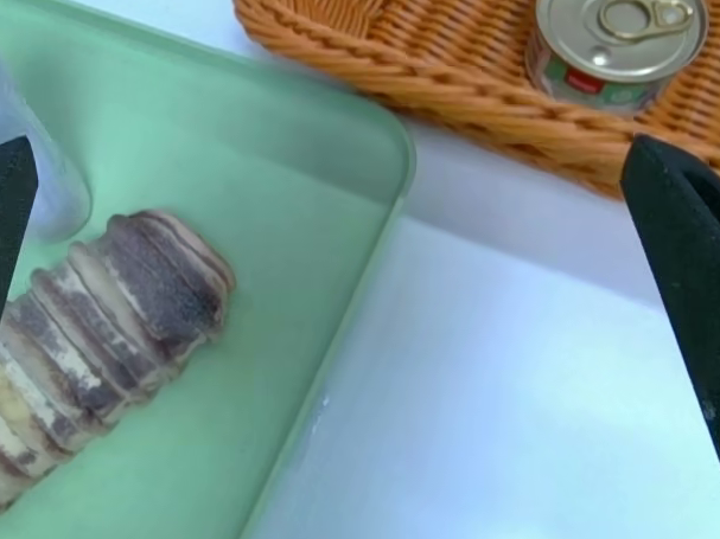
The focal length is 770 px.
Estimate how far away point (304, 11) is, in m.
0.319
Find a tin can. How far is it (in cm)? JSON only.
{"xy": [619, 13], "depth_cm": 31.4}
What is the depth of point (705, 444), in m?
0.281
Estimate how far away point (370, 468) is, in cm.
29.4
